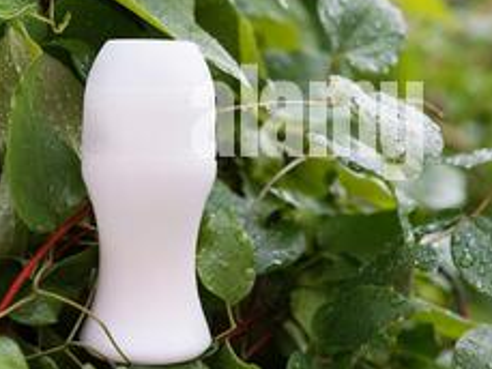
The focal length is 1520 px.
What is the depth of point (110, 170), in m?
0.466
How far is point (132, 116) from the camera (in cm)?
46.3
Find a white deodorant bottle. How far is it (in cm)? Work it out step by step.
Position in the image: (147, 198)
Edges: (147, 361), (151, 43)
Apparent size = √((151 - 147)² + (361 - 43)²) = 318 px
Actual size ≈ 9.8 cm
Depth = focal length · actual size / apparent size = 1520 · 9.8 / 318 = 46.8 cm
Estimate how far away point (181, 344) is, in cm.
47.8
